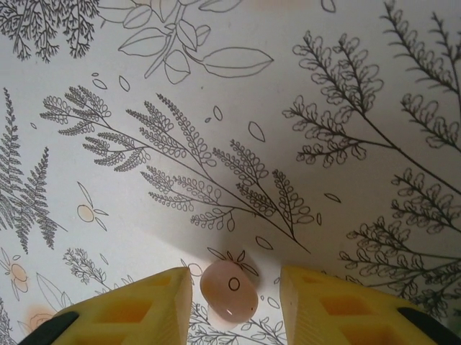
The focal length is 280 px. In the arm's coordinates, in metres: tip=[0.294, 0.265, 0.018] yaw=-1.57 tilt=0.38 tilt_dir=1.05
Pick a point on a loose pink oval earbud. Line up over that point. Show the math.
Loose pink oval earbud: pixel (229, 290)
Where the gripper would land: (236, 279)
Offset right in the picture: about -0.002 m
Offset up in the picture: about -0.003 m
Picture right, in the arm's axes = (cos(yaw), sin(yaw)) = (cos(-1.57), sin(-1.57)) = (0.001, -1.000)
Picture up, in the arm's axes = (-sin(yaw), cos(yaw)) = (1.000, 0.001)
Move = offset right * picture right + offset up * picture up = -0.002 * (0.001, -1.000) + (-0.003) * (1.000, 0.001) = (-0.003, 0.002) m
New position = tip + move = (0.294, 0.265) + (-0.003, 0.002) = (0.291, 0.267) m
Length of the move = sqrt((-0.003)^2 + 0.002^2) = 0.004 m
Already lined up (within 0.02 m)? 0.004 < 0.02, so yes
